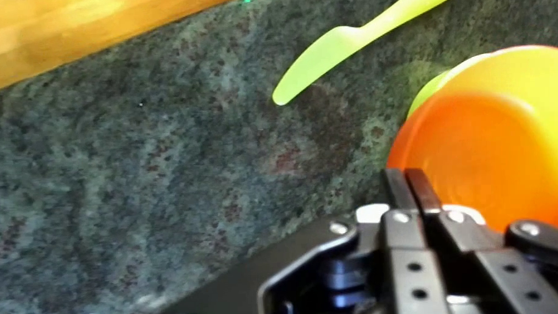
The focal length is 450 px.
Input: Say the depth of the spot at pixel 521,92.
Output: 7.5 inches
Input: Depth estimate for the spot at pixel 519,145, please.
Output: 7.9 inches
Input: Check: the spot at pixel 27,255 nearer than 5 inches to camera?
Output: no
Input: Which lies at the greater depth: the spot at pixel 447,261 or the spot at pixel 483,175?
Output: the spot at pixel 483,175
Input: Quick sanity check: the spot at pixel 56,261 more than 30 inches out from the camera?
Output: no
